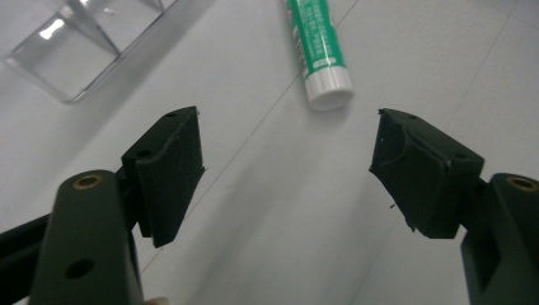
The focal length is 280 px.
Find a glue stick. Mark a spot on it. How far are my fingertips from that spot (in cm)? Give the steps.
Where the fingertips would meet: at (281, 140), depth: about 10.8 cm
Glue stick: at (320, 54), depth: about 14.8 cm
Ahead = object depth - fingertip depth = 14.8 - 10.8 = 4.0 cm
Right of the fingertips: about 2.3 cm
Down from the fingertips: about -4.8 cm
Straight-line distance = sqrt(ahead^2 + right^2 + down^2) = sqrt(4.0^2 + 2.3^2 + (-4.8)^2) = 6.7 cm
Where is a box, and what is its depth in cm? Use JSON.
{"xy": [81, 43], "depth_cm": 17.6}
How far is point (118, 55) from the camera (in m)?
0.173
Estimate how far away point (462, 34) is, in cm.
18.5
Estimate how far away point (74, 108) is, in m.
0.162
